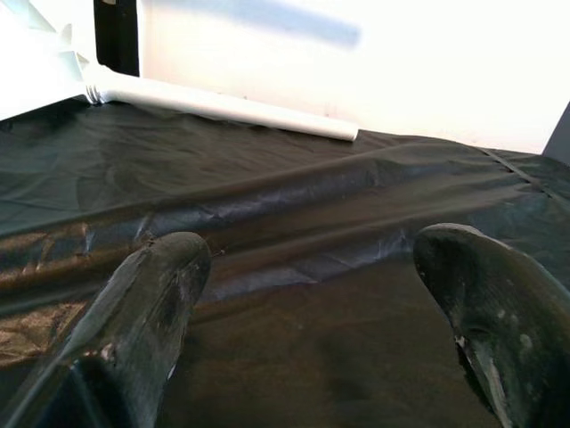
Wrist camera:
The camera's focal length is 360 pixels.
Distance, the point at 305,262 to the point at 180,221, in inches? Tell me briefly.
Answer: approx 3.5 inches
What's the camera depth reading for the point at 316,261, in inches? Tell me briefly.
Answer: Close to 9.3 inches.
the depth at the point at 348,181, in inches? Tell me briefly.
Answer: It's roughly 13.7 inches from the lens.
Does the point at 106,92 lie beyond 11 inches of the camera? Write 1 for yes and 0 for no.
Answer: 1
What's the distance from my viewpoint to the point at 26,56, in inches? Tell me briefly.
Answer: I'd say 13.6 inches.
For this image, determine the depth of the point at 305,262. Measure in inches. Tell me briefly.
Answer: Its depth is about 9.2 inches.
